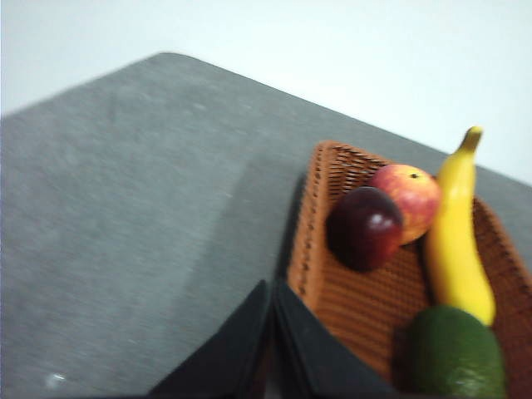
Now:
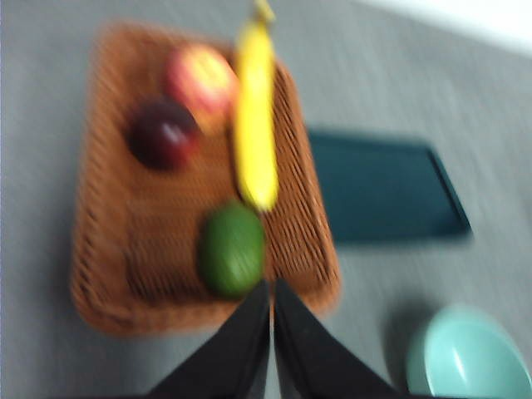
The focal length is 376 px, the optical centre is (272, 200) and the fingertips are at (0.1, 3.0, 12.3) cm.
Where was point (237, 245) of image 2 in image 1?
[465, 352]
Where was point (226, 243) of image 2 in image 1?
[445, 349]
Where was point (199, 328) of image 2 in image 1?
out of view
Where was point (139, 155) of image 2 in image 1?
[335, 249]
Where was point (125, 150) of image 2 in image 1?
[323, 242]
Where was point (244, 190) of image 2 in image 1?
[453, 304]
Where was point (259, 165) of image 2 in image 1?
[471, 280]
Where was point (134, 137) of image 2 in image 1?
[333, 230]
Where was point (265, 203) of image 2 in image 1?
[484, 320]
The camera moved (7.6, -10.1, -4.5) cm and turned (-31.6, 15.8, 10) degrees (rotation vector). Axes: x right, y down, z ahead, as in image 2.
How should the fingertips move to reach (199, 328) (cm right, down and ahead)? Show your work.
Same point in image 1: out of view, so can't triangulate
Depth by eye ~ 26.2 cm
Right of the camera = (x - centre x) * depth / focal length = (199 - 272) * 26.2 / 376 = -5.1 cm
Down from the camera = (y - centre y) * depth / focal length = (328 - 200) * 26.2 / 376 = 8.9 cm
From the fingertips = (right, down, depth) - fingertips = (-5.1, 8.9, 26.2) - (0.1, 3.0, 12.3) = (-5.2, 5.9, 13.9) cm
Would the fingertips close on that exact spot? no
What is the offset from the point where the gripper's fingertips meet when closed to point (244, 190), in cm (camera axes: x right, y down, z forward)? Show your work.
Same point in image 1: (453, 304)
Lens distortion: small
Corrected for the turn = (453, 304) rotated by (31.6, -15.8, -10) degrees = (335, 68)
Parallax in y = 68 - 190 = -122 px
Pixels from centre = 68 - 200 = -132 px
Depth = (focal length * move down - pixels from centre * move ahead) / parallax = (376 * (-10.1) - (-132) * (-4.5)) / (-122) = (-3797.6 - 594) / (-122) = -4391.6 / (-122) = 36.0 cm
Right of the camera = (x - centre x) * depth / focal length = (244 - 272) * 36.0 / 376 = -2.7 cm
Down from the camera = (y - centre y) * depth / focal length = (190 - 200) * 36.0 / 376 = -1.0 cm
From the fingertips = (right, down, depth) - fingertips = (-2.7, -1.0, 36.0) - (0.1, 3.0, 12.3) = (-2.8, -4.0, 23.7) cm
Would the fingertips close on that exact spot? no
